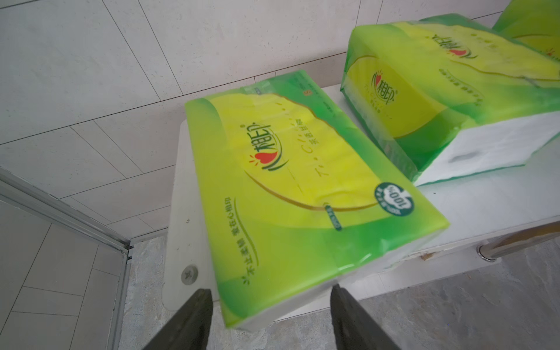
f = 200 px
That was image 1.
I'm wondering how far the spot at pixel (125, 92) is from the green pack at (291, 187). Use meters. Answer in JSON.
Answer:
{"estimate_m": 0.330}
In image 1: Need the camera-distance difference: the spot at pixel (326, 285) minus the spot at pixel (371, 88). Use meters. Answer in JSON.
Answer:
{"estimate_m": -0.086}
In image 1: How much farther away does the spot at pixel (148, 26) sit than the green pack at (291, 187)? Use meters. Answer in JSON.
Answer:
{"estimate_m": 0.153}
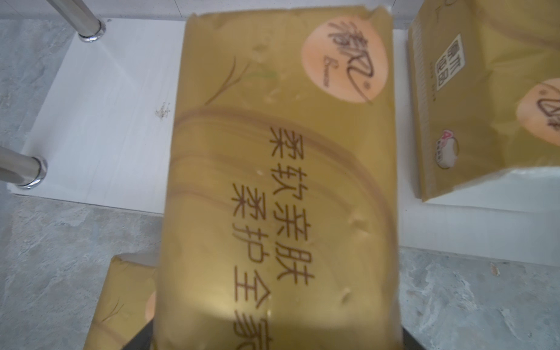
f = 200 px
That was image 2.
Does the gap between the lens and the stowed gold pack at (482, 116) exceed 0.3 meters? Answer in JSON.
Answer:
{"estimate": false}
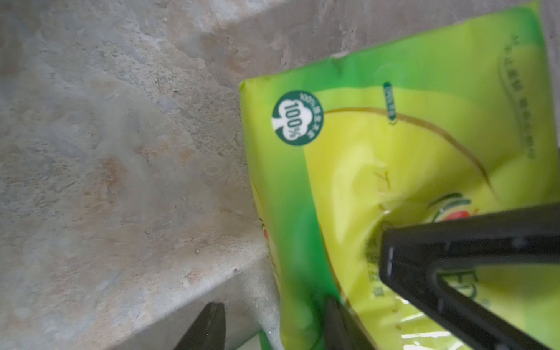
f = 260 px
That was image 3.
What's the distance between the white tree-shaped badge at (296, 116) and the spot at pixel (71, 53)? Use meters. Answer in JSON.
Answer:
{"estimate_m": 0.102}
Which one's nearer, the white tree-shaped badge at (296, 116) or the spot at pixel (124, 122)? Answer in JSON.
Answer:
{"estimate": "white tree-shaped badge at (296, 116)"}
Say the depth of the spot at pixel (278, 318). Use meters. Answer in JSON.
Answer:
{"estimate_m": 0.140}
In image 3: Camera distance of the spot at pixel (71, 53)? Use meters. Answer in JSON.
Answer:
{"estimate_m": 0.108}
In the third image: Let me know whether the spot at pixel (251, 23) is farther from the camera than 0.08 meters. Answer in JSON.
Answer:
{"estimate": true}
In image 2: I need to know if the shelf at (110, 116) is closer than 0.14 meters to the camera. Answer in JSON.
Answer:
{"estimate": false}
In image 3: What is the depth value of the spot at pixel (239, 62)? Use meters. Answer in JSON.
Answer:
{"estimate_m": 0.123}
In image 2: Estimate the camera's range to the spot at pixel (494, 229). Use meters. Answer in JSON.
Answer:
{"estimate_m": 0.156}
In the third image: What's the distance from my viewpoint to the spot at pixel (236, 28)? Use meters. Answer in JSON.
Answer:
{"estimate_m": 0.122}
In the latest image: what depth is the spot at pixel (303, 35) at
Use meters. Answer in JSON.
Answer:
{"estimate_m": 0.129}
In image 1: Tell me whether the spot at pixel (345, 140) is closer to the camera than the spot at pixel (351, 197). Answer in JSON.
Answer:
{"estimate": false}
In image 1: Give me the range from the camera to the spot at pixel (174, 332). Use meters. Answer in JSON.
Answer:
{"estimate_m": 0.065}
